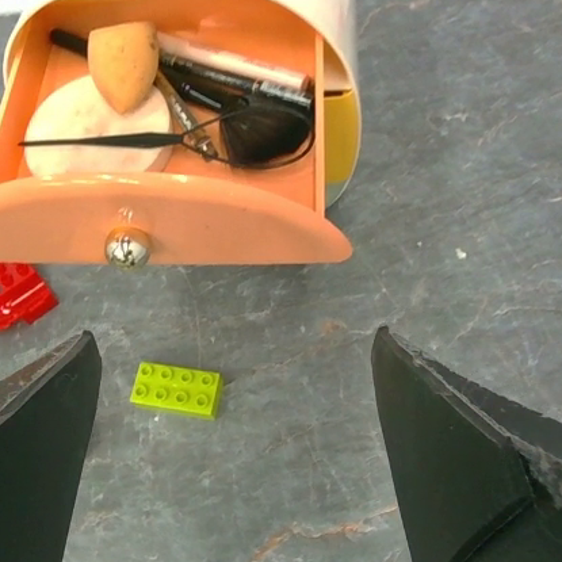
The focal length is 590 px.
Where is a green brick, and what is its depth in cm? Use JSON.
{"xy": [174, 389], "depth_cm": 43.8}
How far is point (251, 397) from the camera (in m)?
0.447
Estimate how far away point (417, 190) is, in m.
0.514
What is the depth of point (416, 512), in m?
0.113
